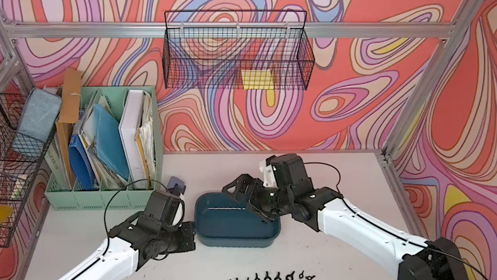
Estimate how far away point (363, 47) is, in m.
0.982
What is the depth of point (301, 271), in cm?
94.1
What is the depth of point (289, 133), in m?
1.213
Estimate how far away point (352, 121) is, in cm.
117.9
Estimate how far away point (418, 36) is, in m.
0.949
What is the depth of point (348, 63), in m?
1.015
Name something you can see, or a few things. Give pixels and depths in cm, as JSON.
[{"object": "dark teal storage box", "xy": [219, 222], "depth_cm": 104.3}, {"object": "blue folder", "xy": [110, 151], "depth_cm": 97.6}, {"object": "white binder", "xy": [137, 120], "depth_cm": 94.3}, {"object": "grey blue sponge pad", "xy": [41, 107], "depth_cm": 82.0}, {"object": "brown cardboard folder", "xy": [70, 114], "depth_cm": 85.7}]
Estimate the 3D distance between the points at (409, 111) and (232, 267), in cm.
76.5
